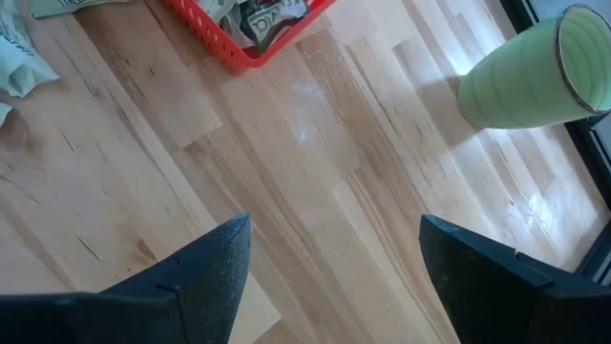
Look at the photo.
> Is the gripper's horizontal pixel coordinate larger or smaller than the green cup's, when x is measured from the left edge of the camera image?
smaller
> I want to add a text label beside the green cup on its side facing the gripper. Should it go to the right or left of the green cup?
left
